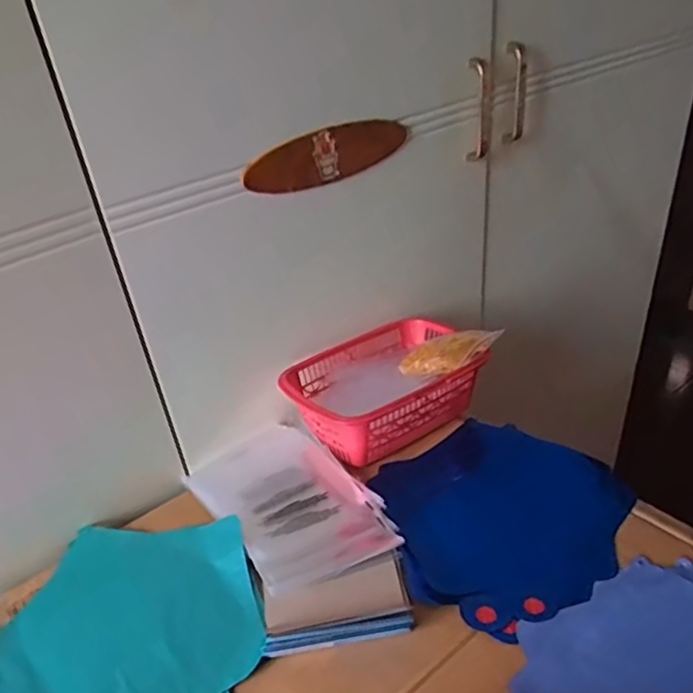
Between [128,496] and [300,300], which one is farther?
[300,300]

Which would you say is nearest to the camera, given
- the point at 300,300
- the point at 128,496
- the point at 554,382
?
the point at 128,496

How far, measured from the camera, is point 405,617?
48.3cm

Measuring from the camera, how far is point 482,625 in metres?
0.496

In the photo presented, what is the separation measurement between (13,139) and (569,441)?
1171mm

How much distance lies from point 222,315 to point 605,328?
2.767 ft

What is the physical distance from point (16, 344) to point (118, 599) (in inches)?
10.68

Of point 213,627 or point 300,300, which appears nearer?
point 213,627

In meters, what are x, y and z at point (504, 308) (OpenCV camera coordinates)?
(0.322, -0.070, 1.345)

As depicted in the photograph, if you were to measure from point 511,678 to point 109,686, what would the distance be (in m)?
0.311

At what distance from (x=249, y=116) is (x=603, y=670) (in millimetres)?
712

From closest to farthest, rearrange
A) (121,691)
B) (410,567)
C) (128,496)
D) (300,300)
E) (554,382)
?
(121,691) < (410,567) < (128,496) < (300,300) < (554,382)

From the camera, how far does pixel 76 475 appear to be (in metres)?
0.662

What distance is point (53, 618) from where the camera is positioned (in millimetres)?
555

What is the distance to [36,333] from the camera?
66.7 cm

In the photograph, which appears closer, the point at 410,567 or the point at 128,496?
the point at 410,567

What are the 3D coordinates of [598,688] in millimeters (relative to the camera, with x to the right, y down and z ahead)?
(190, 257, 455)

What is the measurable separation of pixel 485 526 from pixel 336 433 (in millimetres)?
184

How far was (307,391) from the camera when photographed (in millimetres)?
750

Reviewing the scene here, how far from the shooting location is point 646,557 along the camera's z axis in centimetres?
55.0

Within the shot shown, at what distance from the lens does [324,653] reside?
48.8 centimetres

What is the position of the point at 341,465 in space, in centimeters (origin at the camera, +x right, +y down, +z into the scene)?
(-0.4, 12.8, 68.4)

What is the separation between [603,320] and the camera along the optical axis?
1277mm
